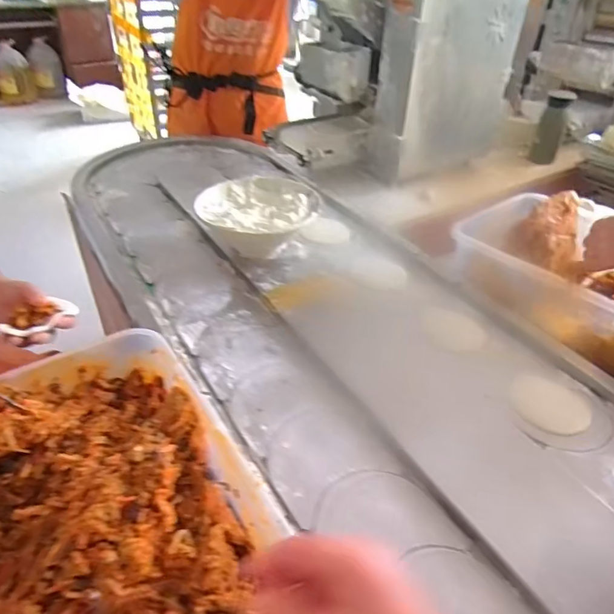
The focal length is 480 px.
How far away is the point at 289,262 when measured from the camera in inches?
34.53

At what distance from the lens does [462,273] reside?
32.53 inches

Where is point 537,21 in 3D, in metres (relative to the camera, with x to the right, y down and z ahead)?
(0.738, -0.915, 1.536)

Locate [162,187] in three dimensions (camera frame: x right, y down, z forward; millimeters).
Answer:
(-349, -289, 1159)

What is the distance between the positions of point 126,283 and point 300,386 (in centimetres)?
39.8

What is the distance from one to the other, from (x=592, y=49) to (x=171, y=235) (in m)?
1.28

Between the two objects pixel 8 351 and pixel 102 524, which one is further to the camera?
pixel 8 351

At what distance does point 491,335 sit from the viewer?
72.6 centimetres

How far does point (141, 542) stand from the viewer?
1.281ft

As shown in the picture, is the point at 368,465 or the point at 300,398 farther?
the point at 300,398

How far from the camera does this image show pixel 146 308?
0.78m

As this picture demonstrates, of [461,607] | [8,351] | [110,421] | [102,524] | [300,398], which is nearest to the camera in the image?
[102,524]

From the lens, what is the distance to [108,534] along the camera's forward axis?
383 mm

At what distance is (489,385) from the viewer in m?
0.65

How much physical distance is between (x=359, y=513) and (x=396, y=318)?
0.34m

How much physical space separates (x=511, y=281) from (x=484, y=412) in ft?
0.75

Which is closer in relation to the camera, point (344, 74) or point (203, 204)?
point (203, 204)

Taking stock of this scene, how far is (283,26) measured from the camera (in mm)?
1391

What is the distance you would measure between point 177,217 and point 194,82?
588mm

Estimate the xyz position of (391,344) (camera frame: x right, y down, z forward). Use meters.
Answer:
(0.128, 0.057, 0.725)

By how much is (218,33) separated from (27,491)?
1.24 m

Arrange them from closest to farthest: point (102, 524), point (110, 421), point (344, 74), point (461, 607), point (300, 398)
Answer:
point (102, 524) → point (461, 607) → point (110, 421) → point (300, 398) → point (344, 74)

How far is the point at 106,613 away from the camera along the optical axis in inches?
14.62
